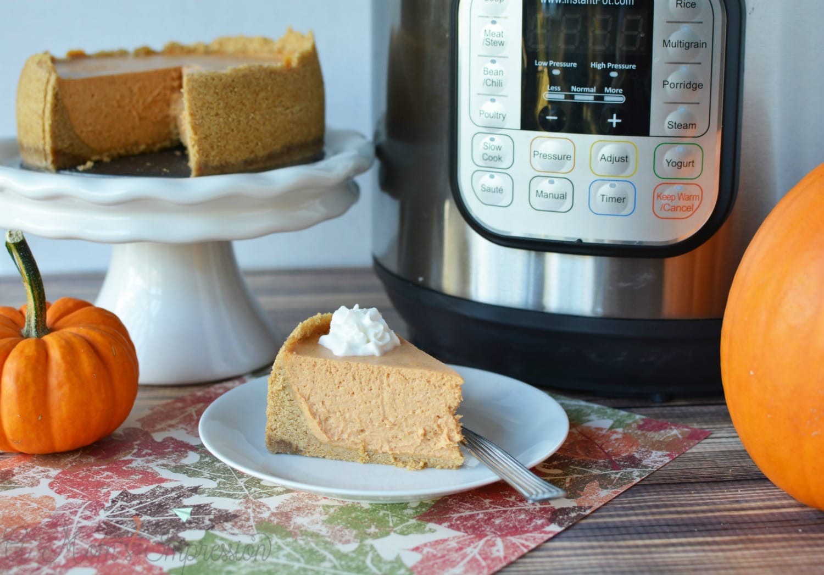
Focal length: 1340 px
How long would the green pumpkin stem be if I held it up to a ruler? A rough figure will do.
It's 0.06 m long.
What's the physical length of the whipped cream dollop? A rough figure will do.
Looks like 0.04 m.
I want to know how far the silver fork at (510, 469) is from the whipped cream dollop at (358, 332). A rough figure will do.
roughly 0.11 m
